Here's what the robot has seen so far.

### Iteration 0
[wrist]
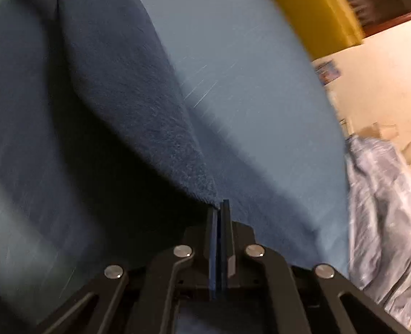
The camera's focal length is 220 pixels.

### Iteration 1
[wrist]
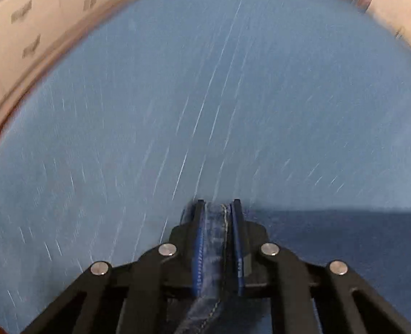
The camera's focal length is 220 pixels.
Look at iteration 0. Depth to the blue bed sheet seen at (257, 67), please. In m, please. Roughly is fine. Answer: Judging by eye, the blue bed sheet seen at (257, 67) is 0.54 m from the camera.
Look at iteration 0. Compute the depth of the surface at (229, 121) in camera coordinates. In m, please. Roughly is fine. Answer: The camera sees the surface at (229, 121) at a depth of 0.37 m.
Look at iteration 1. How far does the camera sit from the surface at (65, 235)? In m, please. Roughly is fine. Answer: Looking through the camera, the surface at (65, 235) is about 0.15 m away.
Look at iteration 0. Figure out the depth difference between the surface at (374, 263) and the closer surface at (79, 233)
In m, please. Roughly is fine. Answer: The difference in camera distance, the surface at (374, 263) minus the surface at (79, 233), is 0.51 m.
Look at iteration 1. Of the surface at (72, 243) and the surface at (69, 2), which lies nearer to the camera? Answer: The surface at (72, 243) and the surface at (69, 2) differ in depth, and the closer of them is the surface at (72, 243).
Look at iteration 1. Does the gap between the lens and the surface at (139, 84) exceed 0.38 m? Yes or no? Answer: No
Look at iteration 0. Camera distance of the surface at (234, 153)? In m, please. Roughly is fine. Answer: Along the camera's viewing axis, the surface at (234, 153) is 0.36 m out.
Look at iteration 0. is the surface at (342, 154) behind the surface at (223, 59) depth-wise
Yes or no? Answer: Yes
